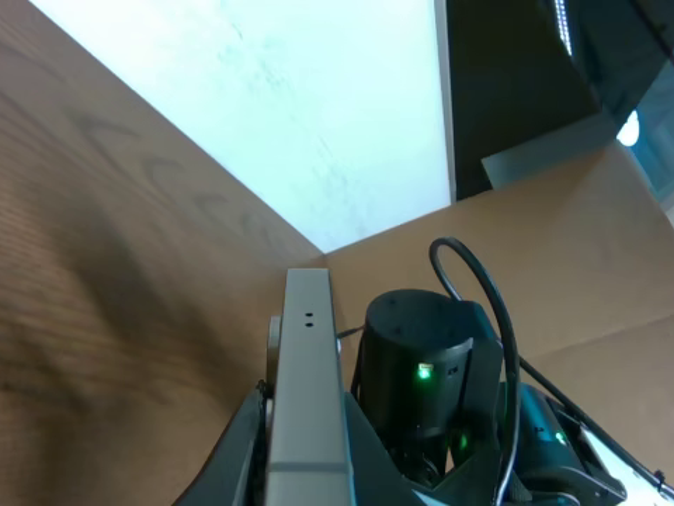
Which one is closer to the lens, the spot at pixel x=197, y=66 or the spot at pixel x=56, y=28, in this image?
the spot at pixel x=56, y=28

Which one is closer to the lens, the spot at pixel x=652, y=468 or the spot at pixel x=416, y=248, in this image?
the spot at pixel x=652, y=468

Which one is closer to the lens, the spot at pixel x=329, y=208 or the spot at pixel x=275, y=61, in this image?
the spot at pixel x=275, y=61

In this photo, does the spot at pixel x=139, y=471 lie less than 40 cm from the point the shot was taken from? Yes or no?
yes

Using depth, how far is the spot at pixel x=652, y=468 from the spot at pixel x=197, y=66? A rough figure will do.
108 cm

